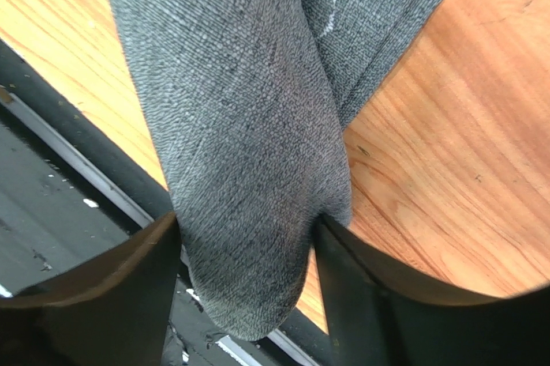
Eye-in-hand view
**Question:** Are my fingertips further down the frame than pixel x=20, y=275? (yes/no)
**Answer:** no

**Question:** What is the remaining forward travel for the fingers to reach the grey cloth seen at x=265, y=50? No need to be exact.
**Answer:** 0.01 m

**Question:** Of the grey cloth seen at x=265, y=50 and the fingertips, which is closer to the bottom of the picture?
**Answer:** the fingertips

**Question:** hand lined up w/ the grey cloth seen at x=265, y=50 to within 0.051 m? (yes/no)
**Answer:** no

